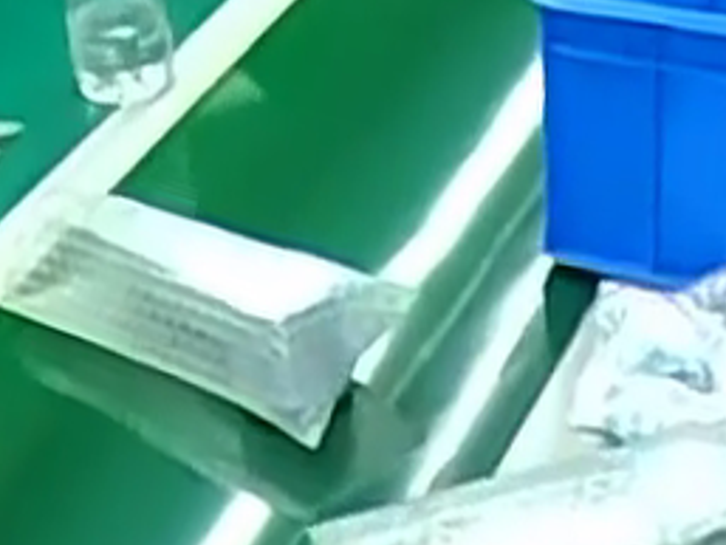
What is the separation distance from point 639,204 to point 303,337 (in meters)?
0.195

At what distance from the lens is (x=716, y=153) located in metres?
0.910

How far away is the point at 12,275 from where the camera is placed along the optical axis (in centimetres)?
97.3

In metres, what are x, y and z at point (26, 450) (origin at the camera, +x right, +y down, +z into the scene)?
(-0.200, 0.106, 1.071)

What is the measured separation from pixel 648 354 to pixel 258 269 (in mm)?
198

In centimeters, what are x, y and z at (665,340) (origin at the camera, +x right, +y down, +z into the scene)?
(14.4, 3.3, 88.3)

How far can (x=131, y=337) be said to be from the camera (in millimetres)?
925

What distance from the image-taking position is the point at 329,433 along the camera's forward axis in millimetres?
903

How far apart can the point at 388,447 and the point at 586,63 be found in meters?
0.215

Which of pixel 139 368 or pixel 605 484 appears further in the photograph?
pixel 139 368

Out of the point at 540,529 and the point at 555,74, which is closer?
the point at 540,529

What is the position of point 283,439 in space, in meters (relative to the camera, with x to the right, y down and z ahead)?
(-0.039, 0.082, 0.895)

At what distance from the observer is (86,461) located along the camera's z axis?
3.550ft

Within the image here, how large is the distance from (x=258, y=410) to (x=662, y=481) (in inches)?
8.59

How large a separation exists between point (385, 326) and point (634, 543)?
19.0 centimetres

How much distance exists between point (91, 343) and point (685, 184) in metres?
0.313

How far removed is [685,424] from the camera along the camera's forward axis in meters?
0.868

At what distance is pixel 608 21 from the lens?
0.865 meters

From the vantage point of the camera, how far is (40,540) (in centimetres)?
112.3

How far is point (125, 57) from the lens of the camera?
3.720 feet
